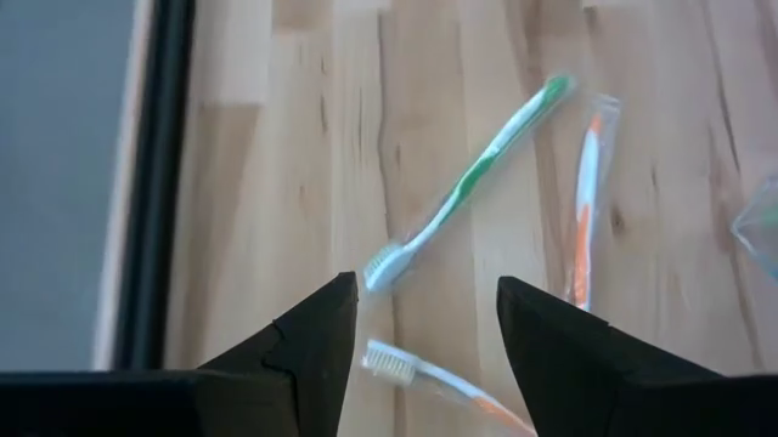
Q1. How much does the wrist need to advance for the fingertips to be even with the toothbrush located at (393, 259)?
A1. Approximately 4.7 in.

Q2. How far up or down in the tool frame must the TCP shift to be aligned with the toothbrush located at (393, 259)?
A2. Down 1.8 in.

